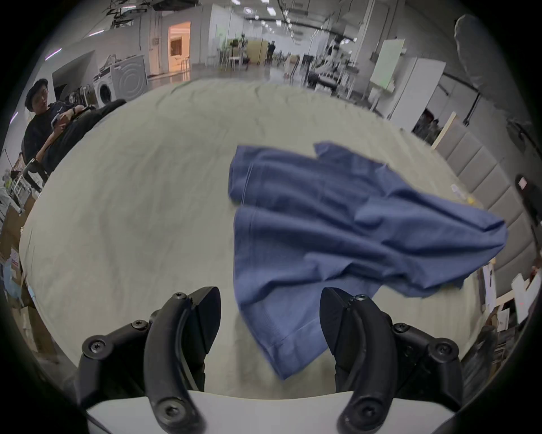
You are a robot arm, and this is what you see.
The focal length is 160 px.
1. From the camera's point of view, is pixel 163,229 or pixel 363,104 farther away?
Pixel 363,104
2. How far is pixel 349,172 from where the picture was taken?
24.3 cm
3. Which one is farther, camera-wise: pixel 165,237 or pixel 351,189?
Pixel 351,189
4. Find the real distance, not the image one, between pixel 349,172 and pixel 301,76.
522.9 cm
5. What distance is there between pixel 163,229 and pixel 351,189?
25.2 cm
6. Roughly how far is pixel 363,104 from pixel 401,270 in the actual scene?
459.2 cm
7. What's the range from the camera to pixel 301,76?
347.2 cm
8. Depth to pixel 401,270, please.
15.2 cm
